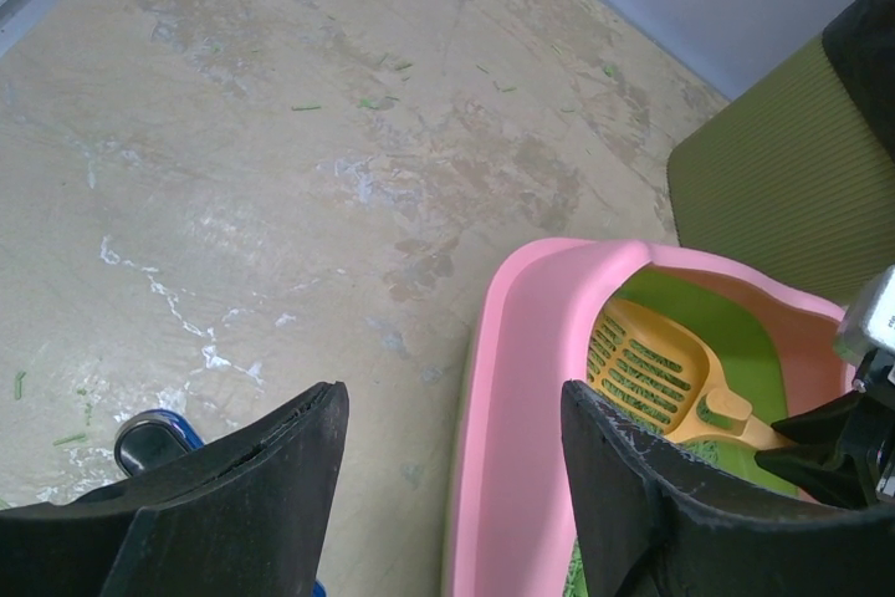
Input: If you covered the left half of this photo with your hand, would most of the yellow slotted scoop at (653, 366) still be visible?
Output: Yes.
Input: To get the litter box at (767, 326) out of the picture by the longest sideways route, do I slide it left or right?
Output: Left.
Input: Which side of the image, left or right, is farther from the yellow slotted scoop at (653, 366)?
Output: Left.
